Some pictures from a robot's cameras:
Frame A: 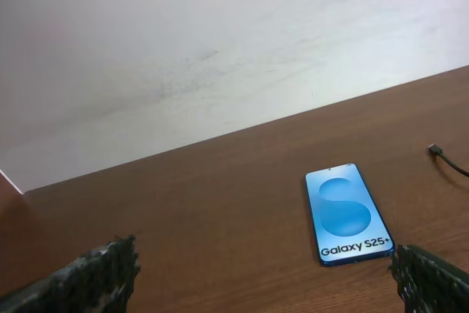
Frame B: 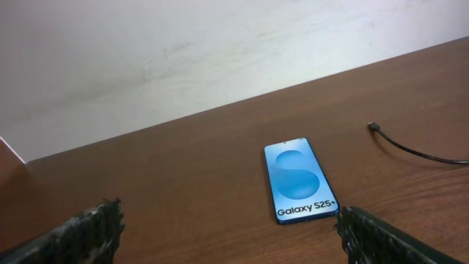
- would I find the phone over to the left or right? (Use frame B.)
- right
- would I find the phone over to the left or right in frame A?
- right
